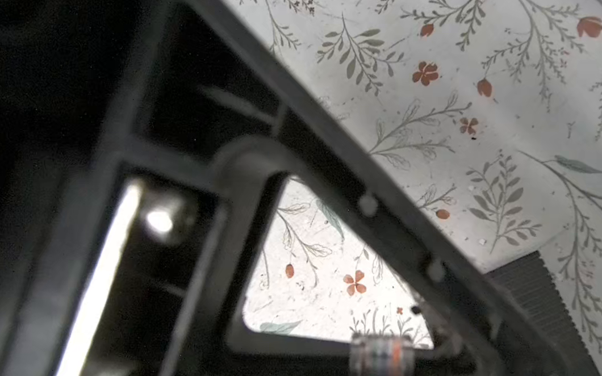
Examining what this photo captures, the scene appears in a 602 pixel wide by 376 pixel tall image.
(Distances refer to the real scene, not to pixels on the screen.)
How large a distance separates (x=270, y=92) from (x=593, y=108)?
9.34 inches

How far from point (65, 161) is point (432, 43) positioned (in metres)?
0.253

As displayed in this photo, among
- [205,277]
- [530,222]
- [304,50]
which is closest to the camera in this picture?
[205,277]

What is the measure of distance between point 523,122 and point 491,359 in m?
0.202

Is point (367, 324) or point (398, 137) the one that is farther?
point (398, 137)

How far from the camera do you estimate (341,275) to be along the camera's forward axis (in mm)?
227

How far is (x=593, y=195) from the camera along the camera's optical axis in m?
0.189

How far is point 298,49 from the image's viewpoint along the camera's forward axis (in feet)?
0.950

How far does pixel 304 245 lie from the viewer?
0.241 meters

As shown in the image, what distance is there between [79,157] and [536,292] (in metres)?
0.185

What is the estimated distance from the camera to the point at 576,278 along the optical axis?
179 millimetres

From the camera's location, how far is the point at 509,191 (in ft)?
0.678

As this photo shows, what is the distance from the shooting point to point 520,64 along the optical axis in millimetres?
229

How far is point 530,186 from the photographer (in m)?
0.203

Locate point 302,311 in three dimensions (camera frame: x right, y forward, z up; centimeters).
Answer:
(0.2, 22.8, -7.0)

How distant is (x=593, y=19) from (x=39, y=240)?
29.4cm

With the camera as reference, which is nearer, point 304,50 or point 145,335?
point 145,335

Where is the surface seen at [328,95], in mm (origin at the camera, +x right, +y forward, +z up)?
(21, 269, 58)

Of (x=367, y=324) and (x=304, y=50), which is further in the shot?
(x=304, y=50)

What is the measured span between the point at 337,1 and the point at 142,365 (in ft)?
0.934

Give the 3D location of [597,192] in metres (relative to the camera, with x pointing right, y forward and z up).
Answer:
(0.167, 0.189, -0.002)

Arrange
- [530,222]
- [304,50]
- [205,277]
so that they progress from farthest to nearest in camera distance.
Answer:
[304,50], [530,222], [205,277]

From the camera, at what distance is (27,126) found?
0.046 meters
